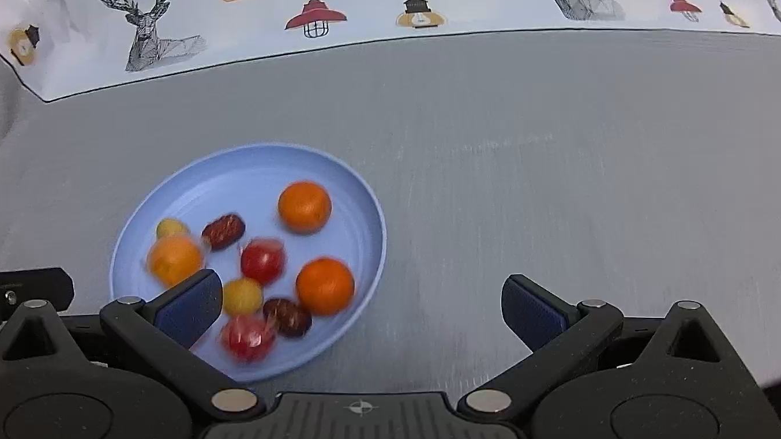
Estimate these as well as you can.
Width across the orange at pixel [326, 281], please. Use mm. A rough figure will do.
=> 36
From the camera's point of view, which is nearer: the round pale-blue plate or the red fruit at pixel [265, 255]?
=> red fruit
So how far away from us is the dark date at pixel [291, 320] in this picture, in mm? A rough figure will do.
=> 247
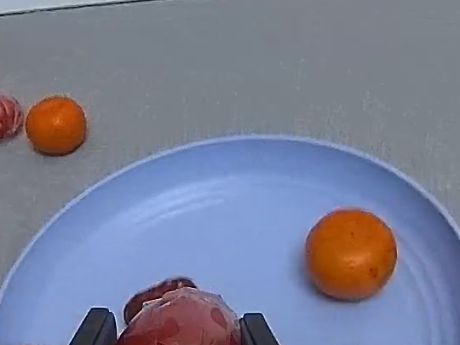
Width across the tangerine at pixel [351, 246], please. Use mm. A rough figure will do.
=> 38
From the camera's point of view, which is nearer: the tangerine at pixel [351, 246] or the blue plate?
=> tangerine
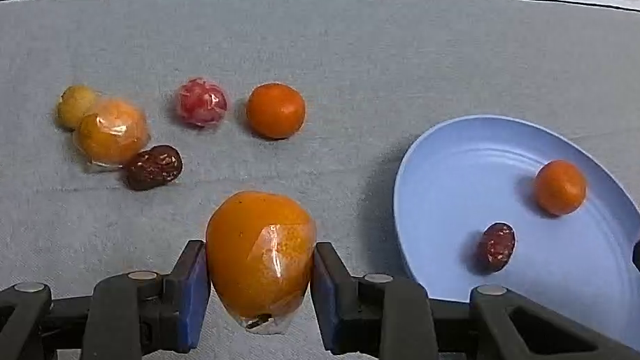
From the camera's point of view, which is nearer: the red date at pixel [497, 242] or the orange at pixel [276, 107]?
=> red date
